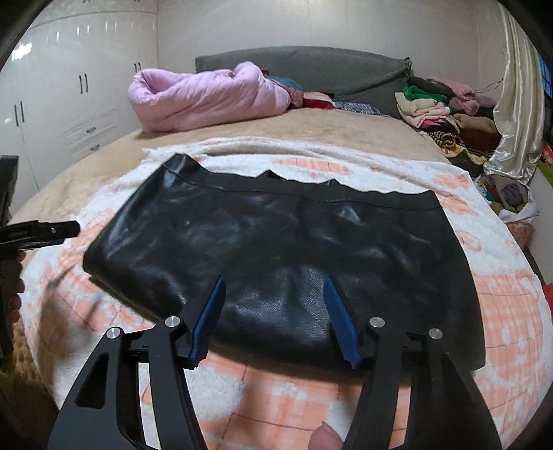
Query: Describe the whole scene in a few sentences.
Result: A large piece of shiny black material is spread out on a bed over a white and peach patterned cloth. Behind it are a bundled pink quilt, a grey headboard and a pile of folded clothes, with pale cabinets on the left and a curtain on the right. Black and blue gripper jaws reach in from the bottom edge, and part of another black device shows at the left edge.
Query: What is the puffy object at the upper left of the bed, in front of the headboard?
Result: It is a bundled pink quilt.
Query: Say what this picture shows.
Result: The picture shows two black and blue grippers in front of a bed with a black, leather-like item laid flat on it and bedding and clothes piled behind.
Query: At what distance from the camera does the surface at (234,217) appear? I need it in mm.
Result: 241
